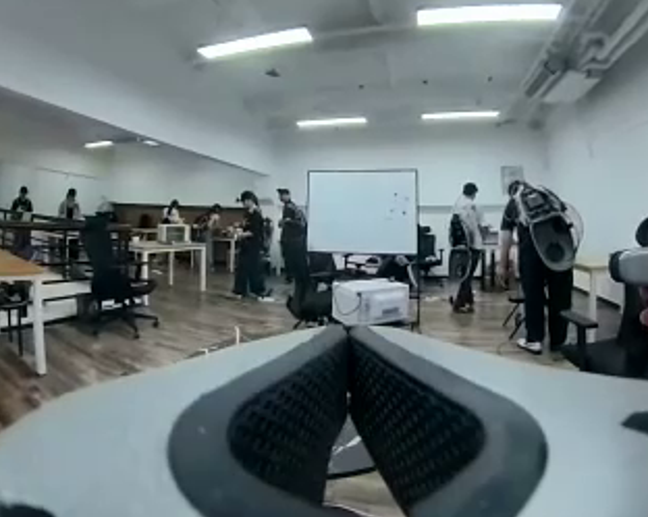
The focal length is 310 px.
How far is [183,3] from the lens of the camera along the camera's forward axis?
275.5 centimetres

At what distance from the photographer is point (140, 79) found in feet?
10.87

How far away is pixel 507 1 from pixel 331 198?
308.2cm

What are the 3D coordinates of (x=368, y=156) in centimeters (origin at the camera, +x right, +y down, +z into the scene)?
(84.7, -190.8, 565.7)

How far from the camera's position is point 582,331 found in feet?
4.41

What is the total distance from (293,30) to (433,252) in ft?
14.48

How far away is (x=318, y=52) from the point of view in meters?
3.75

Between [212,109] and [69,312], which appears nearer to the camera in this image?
[69,312]

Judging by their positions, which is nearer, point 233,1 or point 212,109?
point 233,1

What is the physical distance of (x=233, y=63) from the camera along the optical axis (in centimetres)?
409.0

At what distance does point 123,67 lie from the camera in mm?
3016

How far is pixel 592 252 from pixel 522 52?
3070 mm

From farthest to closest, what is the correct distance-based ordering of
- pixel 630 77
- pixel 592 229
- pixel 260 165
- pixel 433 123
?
pixel 260 165, pixel 433 123, pixel 592 229, pixel 630 77

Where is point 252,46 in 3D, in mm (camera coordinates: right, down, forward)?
(-744, -2026, 2558)

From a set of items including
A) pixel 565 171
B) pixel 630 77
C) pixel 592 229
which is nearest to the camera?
pixel 630 77

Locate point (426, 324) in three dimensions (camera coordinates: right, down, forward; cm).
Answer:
(116.9, 79.9, 360.2)

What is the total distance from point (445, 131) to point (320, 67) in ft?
8.92

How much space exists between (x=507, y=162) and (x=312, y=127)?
3.89 metres

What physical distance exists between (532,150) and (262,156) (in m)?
5.51

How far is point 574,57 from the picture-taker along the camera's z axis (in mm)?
2534

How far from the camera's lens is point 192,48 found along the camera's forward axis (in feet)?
12.10

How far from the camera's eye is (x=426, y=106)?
5.07 meters

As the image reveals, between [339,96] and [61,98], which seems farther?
[339,96]
